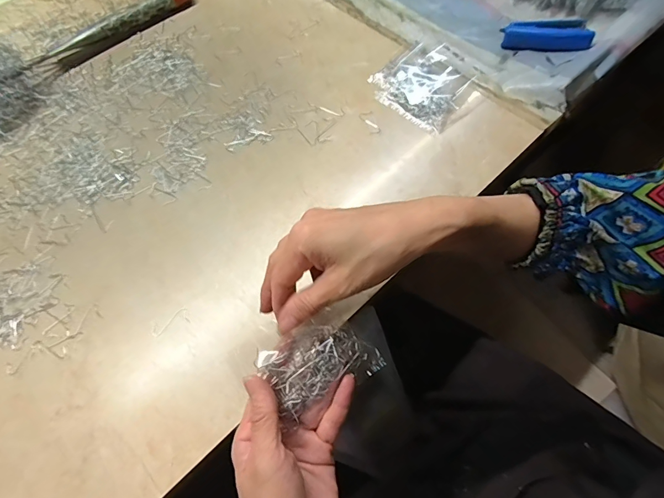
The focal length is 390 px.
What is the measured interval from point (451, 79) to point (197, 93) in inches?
12.30

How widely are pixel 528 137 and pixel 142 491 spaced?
0.504m

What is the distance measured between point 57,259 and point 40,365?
0.107 m

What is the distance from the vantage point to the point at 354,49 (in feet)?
1.651

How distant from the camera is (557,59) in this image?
1.520ft

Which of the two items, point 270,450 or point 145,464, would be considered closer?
point 270,450

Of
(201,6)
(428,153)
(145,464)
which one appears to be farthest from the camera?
(201,6)

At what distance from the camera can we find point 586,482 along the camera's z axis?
355mm

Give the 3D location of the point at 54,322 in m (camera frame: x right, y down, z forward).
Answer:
(-0.267, 0.071, 0.372)

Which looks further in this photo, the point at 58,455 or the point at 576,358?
the point at 576,358

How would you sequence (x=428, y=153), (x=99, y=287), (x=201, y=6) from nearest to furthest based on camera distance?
(x=99, y=287) < (x=428, y=153) < (x=201, y=6)

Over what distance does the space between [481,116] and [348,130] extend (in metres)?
0.154

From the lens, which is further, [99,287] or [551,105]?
[551,105]

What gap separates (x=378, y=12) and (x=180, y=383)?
1.687 ft

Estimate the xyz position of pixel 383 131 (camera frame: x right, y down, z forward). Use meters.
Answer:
(0.060, -0.137, 0.449)

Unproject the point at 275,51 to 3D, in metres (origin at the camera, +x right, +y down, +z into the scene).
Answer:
(-0.075, -0.261, 0.510)

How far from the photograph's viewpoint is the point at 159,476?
31.3cm

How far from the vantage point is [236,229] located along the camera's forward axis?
0.404 m

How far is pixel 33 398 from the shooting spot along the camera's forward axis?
13.63 inches

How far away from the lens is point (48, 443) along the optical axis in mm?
328

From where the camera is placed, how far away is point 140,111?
1.577 feet

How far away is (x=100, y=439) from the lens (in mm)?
327

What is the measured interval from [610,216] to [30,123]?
62.0cm
